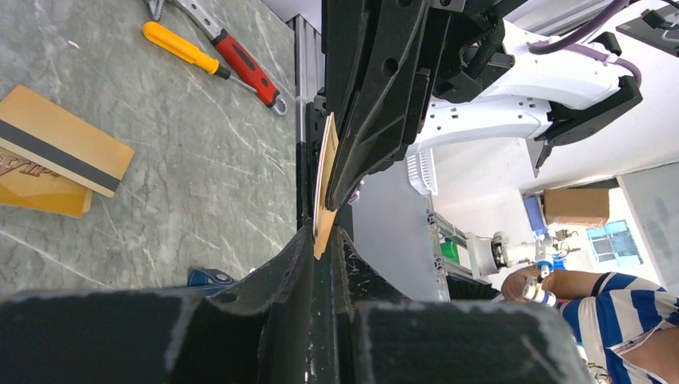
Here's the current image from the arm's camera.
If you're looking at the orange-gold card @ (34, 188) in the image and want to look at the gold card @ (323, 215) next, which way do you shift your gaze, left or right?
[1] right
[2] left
1
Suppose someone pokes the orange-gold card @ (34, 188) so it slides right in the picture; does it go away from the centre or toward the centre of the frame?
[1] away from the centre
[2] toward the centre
2
